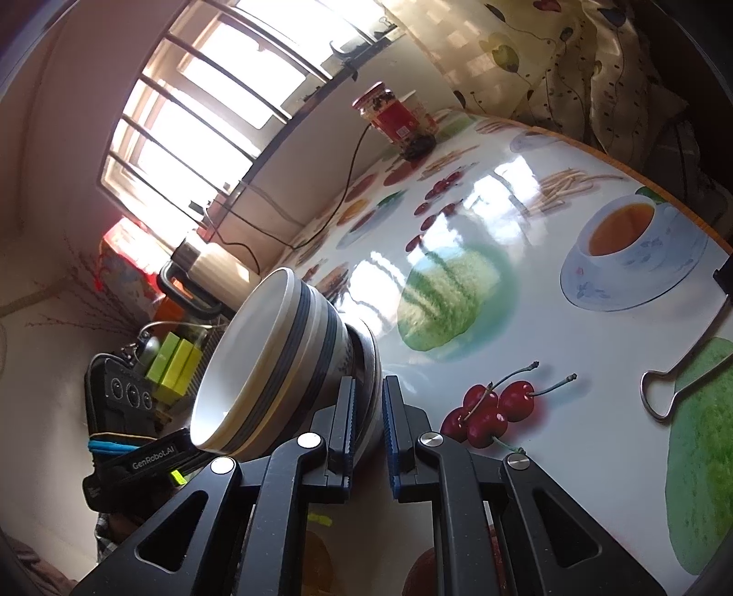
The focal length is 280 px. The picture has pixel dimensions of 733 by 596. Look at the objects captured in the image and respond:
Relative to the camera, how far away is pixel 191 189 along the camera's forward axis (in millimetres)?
668

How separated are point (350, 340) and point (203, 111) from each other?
81.0cm

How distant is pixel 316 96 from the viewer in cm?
49.7

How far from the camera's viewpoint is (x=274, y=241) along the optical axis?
2.476 feet

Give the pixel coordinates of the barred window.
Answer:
(220, 96)

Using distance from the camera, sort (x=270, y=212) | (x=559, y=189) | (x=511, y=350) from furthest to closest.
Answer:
(x=270, y=212) → (x=559, y=189) → (x=511, y=350)

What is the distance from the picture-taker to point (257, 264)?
2.622 feet

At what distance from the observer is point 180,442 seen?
0.13 meters

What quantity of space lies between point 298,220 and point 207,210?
288 millimetres

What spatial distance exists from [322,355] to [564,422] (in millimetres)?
105

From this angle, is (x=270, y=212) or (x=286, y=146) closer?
(x=286, y=146)

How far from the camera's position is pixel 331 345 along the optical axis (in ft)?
0.41

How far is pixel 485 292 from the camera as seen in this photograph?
0.508 feet

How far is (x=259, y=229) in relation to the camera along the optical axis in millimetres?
735

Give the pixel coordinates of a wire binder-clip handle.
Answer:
(674, 381)

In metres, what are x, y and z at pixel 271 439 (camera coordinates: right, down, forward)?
(-0.041, 0.056, 0.109)

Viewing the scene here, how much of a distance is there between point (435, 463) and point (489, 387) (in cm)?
6.5

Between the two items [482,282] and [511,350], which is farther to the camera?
[482,282]

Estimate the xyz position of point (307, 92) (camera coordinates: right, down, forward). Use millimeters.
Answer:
(-142, -531, 522)
